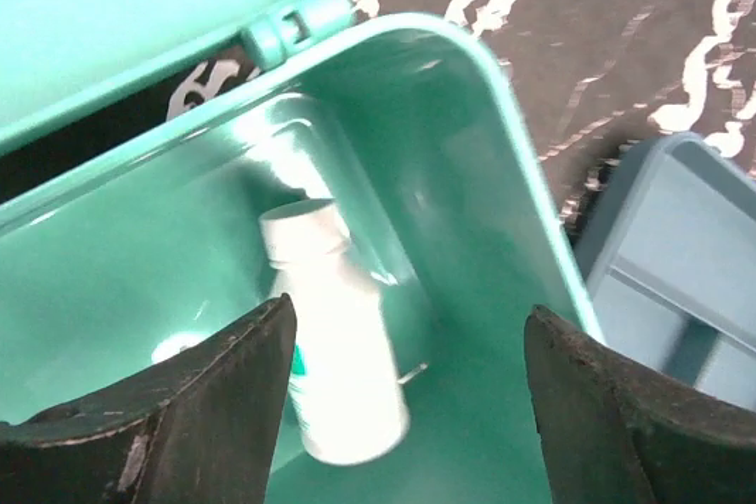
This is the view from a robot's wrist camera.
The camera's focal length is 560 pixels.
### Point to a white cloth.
I can't spot any white cloth.

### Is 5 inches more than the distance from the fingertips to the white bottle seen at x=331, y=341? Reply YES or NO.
YES.

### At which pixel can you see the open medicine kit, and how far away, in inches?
x=523, y=172, 5.2 inches

